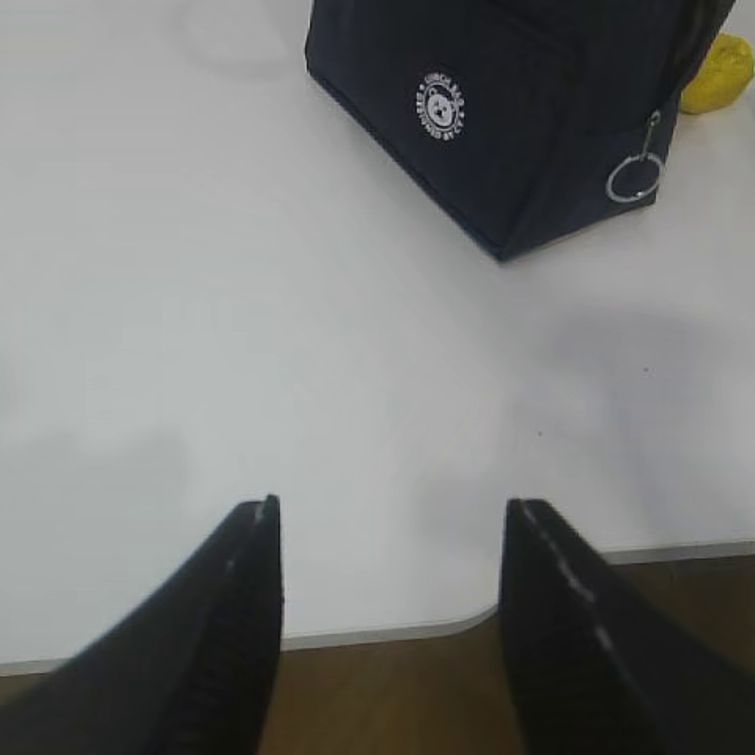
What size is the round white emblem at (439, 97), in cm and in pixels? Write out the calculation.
Physical span ≈ 3.3 cm
Opposite edges: (439, 73), (439, 139)
Apparent span = 139 − 73 = 66 px
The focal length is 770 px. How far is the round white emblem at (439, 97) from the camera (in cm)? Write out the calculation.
Depth = focal length × physical span / apparent span = 770 × 3.3 / 66 = 38.5 cm
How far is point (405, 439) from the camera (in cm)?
34.6
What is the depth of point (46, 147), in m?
0.447
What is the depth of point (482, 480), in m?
0.336
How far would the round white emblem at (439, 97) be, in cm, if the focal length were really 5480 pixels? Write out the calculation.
Depth = focal length × physical span / apparent span = 5480 × 3.3 / 66 = 274.0 cm
